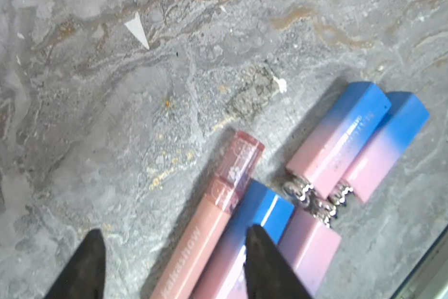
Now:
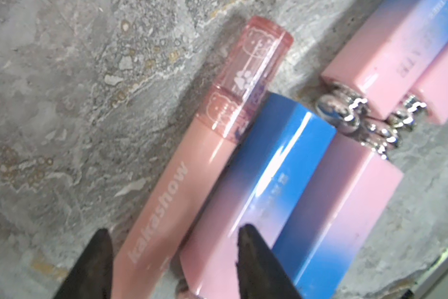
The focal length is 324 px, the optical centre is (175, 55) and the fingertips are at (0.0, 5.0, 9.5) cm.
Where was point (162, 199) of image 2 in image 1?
[183, 252]
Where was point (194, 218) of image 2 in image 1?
[203, 267]
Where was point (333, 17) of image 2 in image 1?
[291, 128]
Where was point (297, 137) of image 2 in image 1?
[270, 212]
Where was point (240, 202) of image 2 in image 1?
[233, 256]
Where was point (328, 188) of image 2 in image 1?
[291, 248]
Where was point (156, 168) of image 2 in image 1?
[177, 232]
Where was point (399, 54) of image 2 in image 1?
[330, 156]
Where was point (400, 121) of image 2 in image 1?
[338, 200]
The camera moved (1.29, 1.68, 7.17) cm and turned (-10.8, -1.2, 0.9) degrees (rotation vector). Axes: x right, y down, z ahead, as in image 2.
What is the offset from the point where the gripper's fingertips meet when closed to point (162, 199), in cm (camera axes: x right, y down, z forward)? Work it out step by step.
Same point in image 1: (183, 252)
Lens distortion: small
With the camera's turn undone = (183, 252) rotated by (10.8, 1.2, -0.9) degrees = (191, 176)
Shift in x = 191 − 162 = 29 px
Pixels from centre = 191 − 175 = 16 px
Depth = (focal length × move right − pixels from centre × move ahead) / shift = (324 × 1.29 − 16 × 7.17) / 29 = (417.96 − 114.72) / 29 = 303.24 / 29 = 10.5 cm
Right of the camera ≈ -0.4 cm
Down from the camera ≈ 4.3 cm
Offset = (right, down, depth) − fingertips = (-0.4, 4.3, 10.5) − (0.0, 5.0, 9.5) = (-0.4, -0.7, 1.0) cm
Is that point where the fingertips would close? maybe
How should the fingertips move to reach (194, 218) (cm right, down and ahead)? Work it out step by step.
Same point in image 1: (203, 267)
Lens distortion: small, but non-square pixels can throw off triangulation
Estimated depth ≈ 10.9 cm
Right of the camera ≈ 0.6 cm
Down from the camera ≈ 5.1 cm
Offset = (right, down, depth) − fingertips = (0.6, 5.1, 10.9) − (0.0, 5.0, 9.5) = (0.6, 0.1, 1.4) cm
Is that point where the fingertips would close? maybe
